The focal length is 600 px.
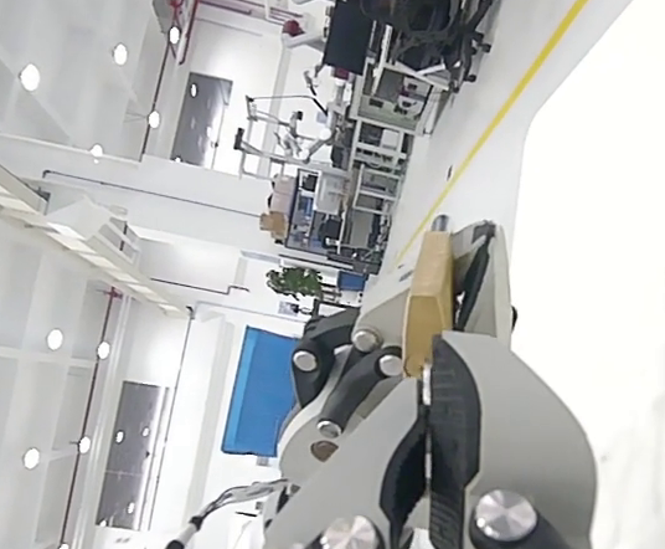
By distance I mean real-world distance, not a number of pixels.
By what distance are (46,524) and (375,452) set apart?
675.6 centimetres

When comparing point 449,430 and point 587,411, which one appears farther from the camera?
point 587,411

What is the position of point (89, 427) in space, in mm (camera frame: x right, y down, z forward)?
(-2484, 1551, 6190)

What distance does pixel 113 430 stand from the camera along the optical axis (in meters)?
6.207

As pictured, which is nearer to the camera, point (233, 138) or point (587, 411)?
point (587, 411)

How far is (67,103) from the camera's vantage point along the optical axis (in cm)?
553.6

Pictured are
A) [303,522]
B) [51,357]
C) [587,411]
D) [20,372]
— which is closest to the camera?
[303,522]

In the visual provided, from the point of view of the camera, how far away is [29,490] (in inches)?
211.95

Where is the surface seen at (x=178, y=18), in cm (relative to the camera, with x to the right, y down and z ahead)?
(-162.4, -276.9, 703.9)

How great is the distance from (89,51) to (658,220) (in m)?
6.295

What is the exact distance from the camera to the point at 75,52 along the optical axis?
5609mm

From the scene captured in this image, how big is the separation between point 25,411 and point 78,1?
11.706 feet

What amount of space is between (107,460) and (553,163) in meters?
6.431

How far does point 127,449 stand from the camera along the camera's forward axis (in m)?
6.161

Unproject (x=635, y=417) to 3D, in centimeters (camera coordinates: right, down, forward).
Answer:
(18.0, 8.1, 32.5)

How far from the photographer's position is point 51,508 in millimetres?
5810

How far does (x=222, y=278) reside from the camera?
670.5 cm

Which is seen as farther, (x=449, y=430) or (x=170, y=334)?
(x=170, y=334)

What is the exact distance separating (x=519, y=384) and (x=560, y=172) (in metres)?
0.466

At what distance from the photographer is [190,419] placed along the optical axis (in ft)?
20.675

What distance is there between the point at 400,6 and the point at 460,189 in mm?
1420

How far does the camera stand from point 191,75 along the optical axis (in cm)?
699.5

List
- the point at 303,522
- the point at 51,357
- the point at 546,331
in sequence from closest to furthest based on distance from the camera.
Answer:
1. the point at 303,522
2. the point at 546,331
3. the point at 51,357
